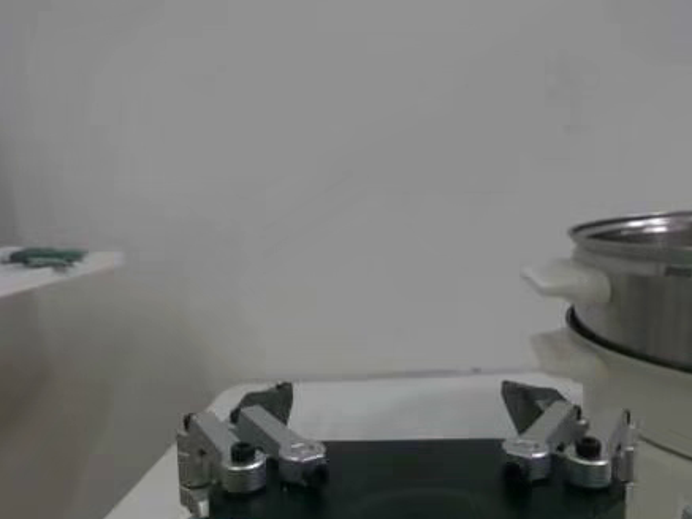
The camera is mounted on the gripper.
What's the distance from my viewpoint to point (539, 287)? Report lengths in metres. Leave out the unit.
0.351
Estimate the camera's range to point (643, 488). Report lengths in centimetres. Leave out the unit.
32.0
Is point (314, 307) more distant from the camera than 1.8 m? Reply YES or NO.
NO
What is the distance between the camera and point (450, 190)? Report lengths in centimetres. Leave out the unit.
68.6
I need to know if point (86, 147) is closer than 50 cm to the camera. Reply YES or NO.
NO
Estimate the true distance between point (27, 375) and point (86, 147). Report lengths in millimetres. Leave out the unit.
365
